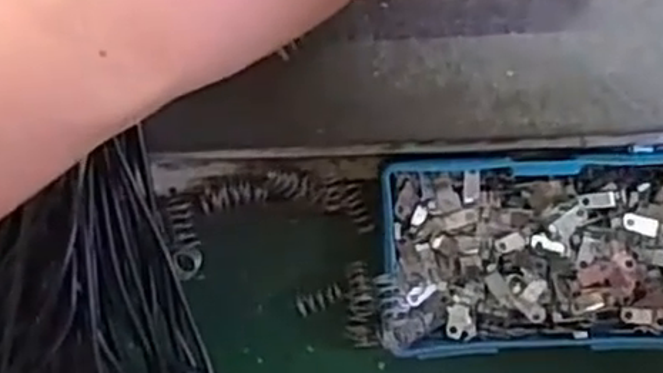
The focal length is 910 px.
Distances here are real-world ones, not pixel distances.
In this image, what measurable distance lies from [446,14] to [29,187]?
16.7cm

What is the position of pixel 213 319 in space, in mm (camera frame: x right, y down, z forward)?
(-45, 51, 349)

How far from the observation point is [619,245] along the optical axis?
33.6 centimetres

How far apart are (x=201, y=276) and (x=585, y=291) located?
0.472ft

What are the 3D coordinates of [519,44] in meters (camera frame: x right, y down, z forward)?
(0.065, -0.049, 0.313)

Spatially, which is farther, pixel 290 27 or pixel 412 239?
pixel 412 239

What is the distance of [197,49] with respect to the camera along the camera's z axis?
8.08 inches

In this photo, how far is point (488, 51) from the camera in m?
0.313

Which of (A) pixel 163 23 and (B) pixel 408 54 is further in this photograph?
(B) pixel 408 54

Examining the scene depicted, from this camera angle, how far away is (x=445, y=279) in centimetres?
33.9

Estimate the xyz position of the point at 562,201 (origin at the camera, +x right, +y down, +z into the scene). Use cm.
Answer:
(8.6, 0.5, 33.8)

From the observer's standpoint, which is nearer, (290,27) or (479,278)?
(290,27)

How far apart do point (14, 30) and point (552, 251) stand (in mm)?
219

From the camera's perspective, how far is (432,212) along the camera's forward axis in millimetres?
334

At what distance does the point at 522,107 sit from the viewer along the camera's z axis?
0.314m

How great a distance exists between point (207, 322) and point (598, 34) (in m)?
0.178

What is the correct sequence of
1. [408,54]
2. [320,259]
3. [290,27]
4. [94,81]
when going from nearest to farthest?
[94,81], [290,27], [408,54], [320,259]

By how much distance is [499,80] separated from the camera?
313 millimetres

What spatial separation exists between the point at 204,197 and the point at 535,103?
12.3 cm

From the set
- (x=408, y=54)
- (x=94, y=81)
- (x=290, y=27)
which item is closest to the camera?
(x=94, y=81)

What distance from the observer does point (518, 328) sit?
33.7 cm

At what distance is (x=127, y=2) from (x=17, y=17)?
2.3 cm

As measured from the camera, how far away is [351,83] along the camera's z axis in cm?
31.3
